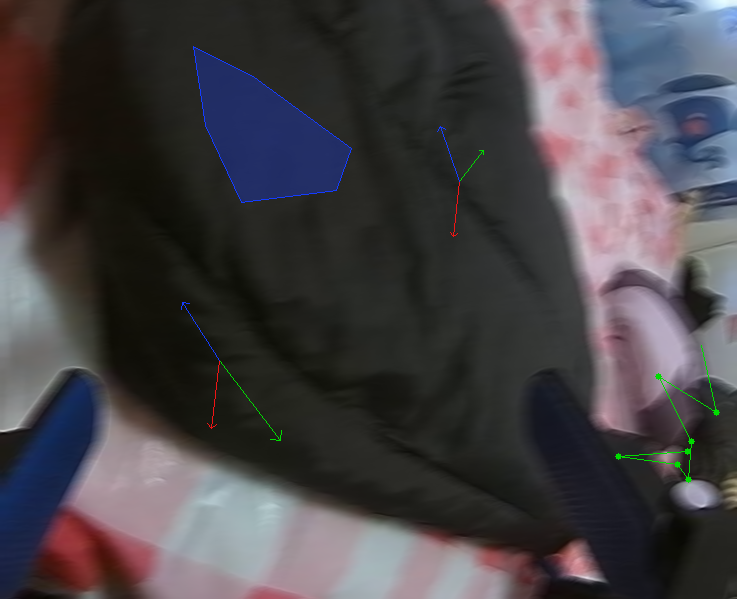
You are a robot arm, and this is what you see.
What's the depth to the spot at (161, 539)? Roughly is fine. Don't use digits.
eighteen centimetres

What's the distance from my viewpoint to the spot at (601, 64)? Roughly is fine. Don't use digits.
one hundred three centimetres

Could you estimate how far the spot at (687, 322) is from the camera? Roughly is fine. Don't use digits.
one hundred centimetres

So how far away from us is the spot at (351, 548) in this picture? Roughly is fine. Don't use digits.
twenty-six centimetres

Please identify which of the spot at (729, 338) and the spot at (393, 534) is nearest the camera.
the spot at (393, 534)

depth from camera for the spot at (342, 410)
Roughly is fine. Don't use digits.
nineteen centimetres

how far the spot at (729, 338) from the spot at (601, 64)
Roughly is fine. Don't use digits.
one hundred twenty-two centimetres

